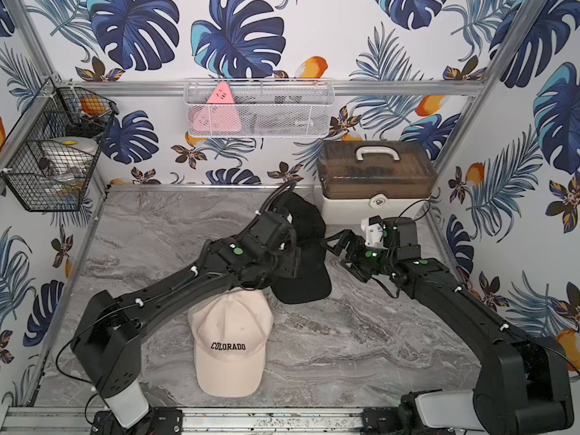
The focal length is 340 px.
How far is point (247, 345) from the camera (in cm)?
79.5
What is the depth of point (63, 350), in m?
0.449
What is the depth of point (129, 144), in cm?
113.6
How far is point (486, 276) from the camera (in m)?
0.959
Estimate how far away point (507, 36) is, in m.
0.844
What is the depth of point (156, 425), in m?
0.760
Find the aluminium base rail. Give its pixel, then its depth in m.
(218, 430), 0.770 m
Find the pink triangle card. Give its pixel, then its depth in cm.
(217, 115), 88.5 cm
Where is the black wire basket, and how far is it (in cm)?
(48, 165), 85.8 cm
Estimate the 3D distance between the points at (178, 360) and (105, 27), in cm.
85.0
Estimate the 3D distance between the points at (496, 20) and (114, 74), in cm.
98.7
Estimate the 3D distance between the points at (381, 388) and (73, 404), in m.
0.735
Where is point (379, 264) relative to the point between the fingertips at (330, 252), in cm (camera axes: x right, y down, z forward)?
7.1, 1.5, -13.5
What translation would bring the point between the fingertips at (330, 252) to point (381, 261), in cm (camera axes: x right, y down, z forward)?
7.3, 0.8, -14.4
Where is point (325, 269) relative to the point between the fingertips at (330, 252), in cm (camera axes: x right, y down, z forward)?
2.0, 6.3, 15.3
